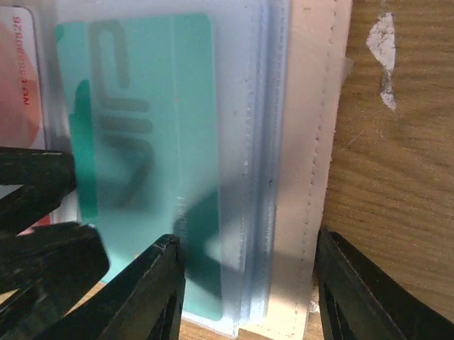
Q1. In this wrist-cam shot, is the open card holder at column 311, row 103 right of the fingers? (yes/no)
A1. yes

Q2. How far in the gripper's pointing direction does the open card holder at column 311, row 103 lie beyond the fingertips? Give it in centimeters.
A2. 0.6 cm

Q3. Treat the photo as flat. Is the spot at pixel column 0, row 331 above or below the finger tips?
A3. below

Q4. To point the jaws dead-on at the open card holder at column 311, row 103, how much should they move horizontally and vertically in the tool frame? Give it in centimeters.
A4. right 1.5 cm; up 4.3 cm

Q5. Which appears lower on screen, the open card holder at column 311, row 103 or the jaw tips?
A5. the jaw tips

